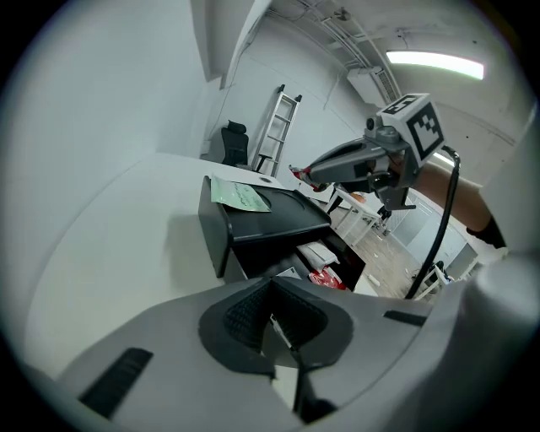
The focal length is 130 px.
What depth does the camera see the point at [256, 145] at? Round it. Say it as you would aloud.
two hundred twelve centimetres
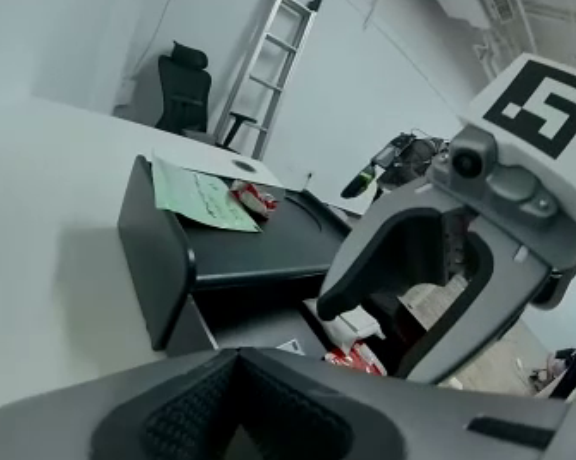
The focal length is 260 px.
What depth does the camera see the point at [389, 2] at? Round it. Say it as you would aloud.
two hundred twenty centimetres
